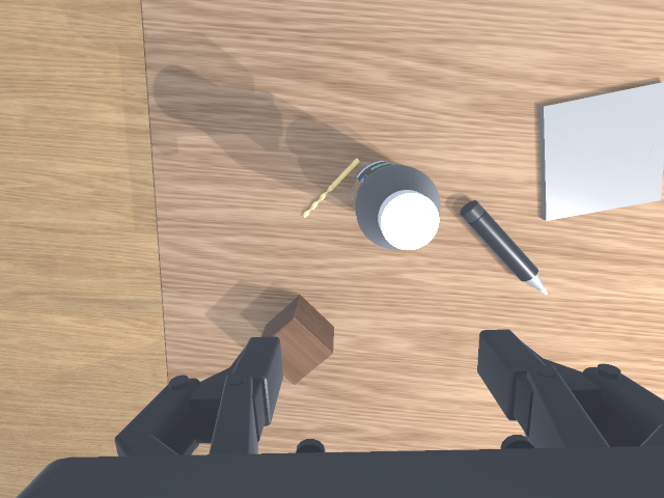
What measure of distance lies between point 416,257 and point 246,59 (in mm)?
219

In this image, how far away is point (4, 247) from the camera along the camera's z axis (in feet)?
4.044

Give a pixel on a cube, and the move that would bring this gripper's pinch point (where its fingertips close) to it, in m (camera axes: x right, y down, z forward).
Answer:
(301, 338), offset (-0.041, 0.040, 0.177)

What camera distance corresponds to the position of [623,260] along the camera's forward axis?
1.031 feet

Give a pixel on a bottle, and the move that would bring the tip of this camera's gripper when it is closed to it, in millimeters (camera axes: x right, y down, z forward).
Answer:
(399, 210), offset (19, -55, 62)

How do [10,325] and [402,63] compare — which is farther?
[10,325]

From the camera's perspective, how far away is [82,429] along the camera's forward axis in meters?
1.454

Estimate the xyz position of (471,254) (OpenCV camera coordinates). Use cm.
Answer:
(12.7, 0.5, 31.6)

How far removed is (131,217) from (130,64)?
1.564 feet

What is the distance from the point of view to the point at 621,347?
1.111 ft

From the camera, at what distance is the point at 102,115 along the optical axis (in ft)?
3.602

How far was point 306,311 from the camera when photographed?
31.4 cm

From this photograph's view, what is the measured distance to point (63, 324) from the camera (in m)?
1.314

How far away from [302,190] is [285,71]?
95 millimetres

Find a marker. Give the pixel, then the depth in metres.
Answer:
(501, 244), 0.295 metres

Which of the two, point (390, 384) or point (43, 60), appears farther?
point (43, 60)

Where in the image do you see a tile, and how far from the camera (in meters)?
[602,151], 0.282 meters

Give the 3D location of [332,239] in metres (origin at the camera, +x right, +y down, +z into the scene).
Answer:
(0.000, -0.009, 0.315)

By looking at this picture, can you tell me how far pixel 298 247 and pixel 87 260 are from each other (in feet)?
4.093

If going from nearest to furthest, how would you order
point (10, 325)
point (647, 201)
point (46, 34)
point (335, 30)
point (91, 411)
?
point (335, 30) → point (647, 201) → point (46, 34) → point (10, 325) → point (91, 411)

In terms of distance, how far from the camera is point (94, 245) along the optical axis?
4.008 feet
